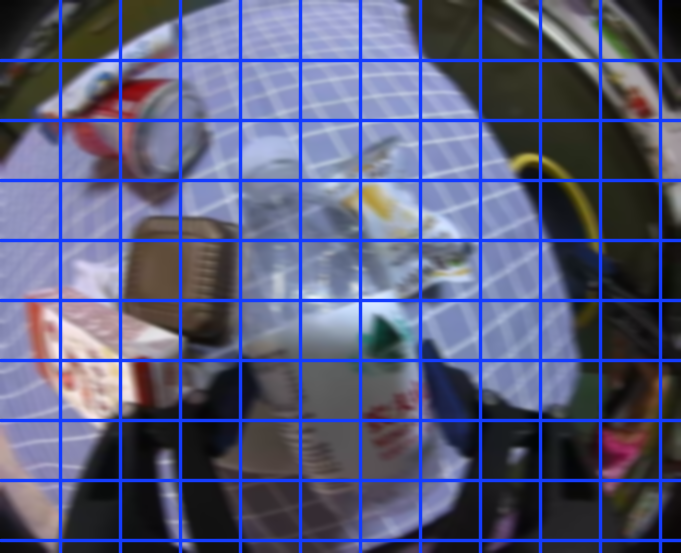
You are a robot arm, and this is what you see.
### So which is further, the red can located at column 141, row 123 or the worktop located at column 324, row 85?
worktop

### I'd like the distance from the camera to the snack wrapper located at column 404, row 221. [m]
0.108

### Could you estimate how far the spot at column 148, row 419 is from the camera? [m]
0.062

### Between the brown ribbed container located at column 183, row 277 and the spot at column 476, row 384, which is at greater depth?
spot at column 476, row 384

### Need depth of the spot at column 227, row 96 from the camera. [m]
0.152

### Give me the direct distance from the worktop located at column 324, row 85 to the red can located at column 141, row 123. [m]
0.140

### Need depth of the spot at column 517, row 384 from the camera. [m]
0.144

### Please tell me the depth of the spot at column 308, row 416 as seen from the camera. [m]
0.080

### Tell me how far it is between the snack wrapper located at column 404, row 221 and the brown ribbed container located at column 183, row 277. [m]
0.102

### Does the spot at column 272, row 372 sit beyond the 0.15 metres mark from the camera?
No

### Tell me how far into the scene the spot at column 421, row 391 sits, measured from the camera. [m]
0.087

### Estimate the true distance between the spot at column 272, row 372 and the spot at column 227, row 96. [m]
0.197

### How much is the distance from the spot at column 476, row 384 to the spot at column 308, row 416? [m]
0.118

